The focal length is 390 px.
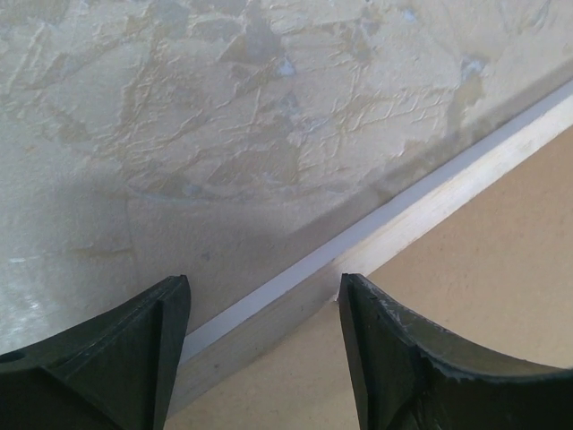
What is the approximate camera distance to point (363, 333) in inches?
4.86

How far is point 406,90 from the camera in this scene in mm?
193

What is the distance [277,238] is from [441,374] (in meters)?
0.11

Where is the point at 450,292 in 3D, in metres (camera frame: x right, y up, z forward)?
(0.087, -0.041, 0.204)

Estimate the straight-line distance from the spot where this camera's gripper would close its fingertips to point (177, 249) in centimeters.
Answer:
3.7

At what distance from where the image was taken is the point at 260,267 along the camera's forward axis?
16.4 cm

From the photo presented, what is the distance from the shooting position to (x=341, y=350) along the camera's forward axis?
0.586ft

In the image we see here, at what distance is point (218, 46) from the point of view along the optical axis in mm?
156

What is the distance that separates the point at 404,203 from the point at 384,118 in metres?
0.04

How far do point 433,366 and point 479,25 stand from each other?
211 millimetres

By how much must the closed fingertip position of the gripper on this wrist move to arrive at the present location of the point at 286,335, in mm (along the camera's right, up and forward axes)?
(8, -26, 19)

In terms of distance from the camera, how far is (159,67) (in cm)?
14.8

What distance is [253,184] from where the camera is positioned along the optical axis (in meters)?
0.16

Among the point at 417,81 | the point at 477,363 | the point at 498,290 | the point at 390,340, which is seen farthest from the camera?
the point at 498,290

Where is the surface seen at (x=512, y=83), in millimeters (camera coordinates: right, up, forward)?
(131, 76, 221)

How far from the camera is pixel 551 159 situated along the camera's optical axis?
23.5 cm

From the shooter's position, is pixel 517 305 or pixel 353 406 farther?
pixel 517 305

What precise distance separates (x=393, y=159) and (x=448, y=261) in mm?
63

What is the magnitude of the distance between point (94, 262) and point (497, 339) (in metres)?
0.21

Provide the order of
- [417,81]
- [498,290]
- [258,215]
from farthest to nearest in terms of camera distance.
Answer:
1. [498,290]
2. [417,81]
3. [258,215]

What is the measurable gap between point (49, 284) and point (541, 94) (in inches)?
10.79

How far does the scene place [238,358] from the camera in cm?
15.8

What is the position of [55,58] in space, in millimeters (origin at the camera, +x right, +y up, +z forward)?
(-81, 55, 134)

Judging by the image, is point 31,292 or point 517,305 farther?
point 517,305

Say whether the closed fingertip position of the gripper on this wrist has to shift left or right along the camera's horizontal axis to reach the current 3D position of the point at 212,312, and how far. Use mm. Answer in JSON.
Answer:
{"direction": "left", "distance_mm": 22}

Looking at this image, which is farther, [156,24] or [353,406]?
[353,406]

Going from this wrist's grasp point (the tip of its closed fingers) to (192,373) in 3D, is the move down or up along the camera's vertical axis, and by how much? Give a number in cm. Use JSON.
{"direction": "down", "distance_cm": 3.5}
